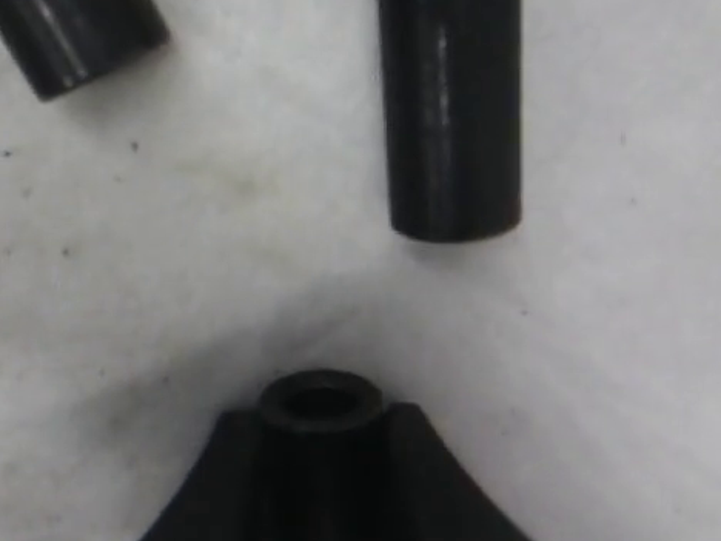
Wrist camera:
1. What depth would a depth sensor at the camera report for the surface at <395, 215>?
Depth: 3.9 inches.
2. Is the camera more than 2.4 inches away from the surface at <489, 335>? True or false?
True.
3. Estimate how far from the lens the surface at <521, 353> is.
Around 4.6 inches.
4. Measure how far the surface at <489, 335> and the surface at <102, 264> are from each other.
Looks like 2.2 inches.
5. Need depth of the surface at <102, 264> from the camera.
3.9 inches, roughly.
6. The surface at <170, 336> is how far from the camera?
4.2 inches.
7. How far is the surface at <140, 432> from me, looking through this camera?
About 4.3 inches.
